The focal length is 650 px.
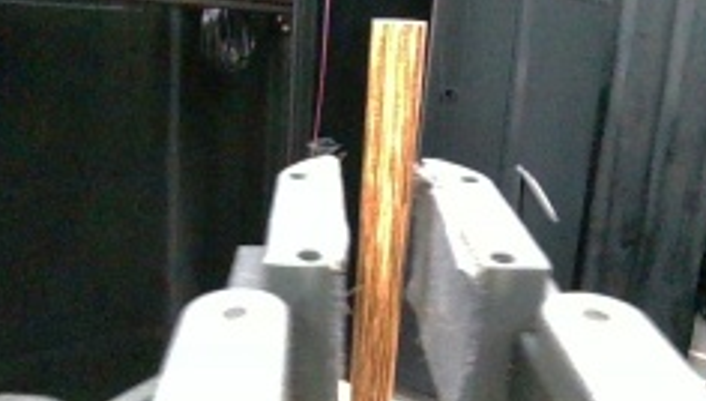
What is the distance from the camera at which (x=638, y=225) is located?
200.2cm

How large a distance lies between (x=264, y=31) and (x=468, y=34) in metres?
0.468

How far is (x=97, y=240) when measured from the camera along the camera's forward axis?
3.865 ft

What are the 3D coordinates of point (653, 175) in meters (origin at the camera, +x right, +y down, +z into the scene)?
(0.884, -0.076, 1.953)

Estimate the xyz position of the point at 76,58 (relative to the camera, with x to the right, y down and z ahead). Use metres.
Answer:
(-0.465, -0.239, 1.067)

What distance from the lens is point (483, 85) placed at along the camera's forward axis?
1511 millimetres

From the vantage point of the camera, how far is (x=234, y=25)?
1.342 meters

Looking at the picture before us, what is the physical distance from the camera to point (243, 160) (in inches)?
57.33

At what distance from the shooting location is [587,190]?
6.769 feet

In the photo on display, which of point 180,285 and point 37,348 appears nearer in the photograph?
point 37,348

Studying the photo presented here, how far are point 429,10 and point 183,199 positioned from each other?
63.6 centimetres

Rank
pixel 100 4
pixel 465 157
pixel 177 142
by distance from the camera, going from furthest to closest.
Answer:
pixel 465 157 > pixel 177 142 > pixel 100 4

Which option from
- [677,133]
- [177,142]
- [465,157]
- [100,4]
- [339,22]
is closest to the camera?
[100,4]

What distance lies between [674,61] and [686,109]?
0.140 metres

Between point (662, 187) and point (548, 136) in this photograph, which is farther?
point (662, 187)

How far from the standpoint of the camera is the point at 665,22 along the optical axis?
187.7 centimetres

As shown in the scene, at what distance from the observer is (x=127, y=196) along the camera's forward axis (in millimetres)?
1213

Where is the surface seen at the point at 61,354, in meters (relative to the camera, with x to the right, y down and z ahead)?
(-0.531, 0.280, 1.159)

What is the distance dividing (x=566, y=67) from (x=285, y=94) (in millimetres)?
733

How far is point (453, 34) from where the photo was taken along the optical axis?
152.9 centimetres

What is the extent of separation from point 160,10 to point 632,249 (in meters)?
1.554

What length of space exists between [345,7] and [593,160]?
102.2 cm

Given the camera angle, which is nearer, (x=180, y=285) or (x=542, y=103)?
(x=180, y=285)
